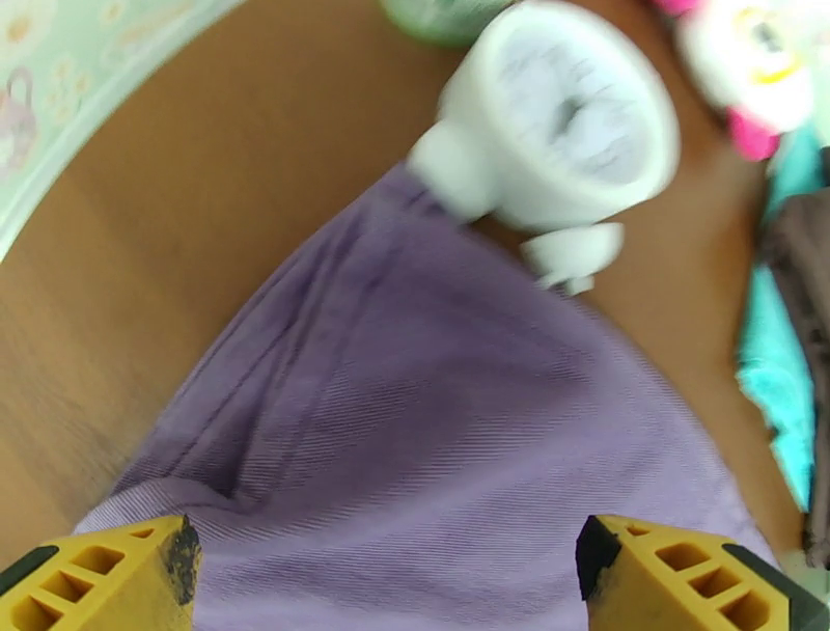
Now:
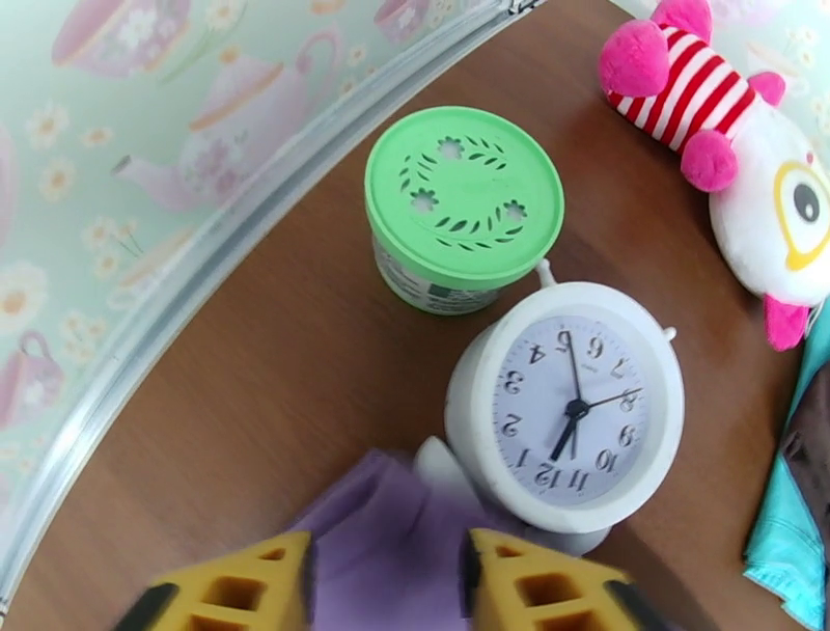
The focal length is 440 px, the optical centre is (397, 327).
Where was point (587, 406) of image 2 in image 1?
[586, 104]
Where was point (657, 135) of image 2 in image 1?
out of view
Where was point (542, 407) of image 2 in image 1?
[545, 93]
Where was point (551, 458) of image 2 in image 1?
[560, 133]
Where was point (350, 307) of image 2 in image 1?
[357, 25]
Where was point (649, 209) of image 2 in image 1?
[623, 26]
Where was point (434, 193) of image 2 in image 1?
out of view
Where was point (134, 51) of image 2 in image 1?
out of view
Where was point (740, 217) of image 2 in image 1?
[706, 37]
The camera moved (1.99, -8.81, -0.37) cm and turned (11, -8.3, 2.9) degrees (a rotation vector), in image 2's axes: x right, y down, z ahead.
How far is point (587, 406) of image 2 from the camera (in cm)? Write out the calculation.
In image 1: (586, 104)
Lens distortion: too large to triangulate
Depth ≈ 14.0 cm
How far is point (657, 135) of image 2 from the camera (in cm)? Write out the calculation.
In image 1: out of view, so can't triangulate
Depth ≈ 19.6 cm
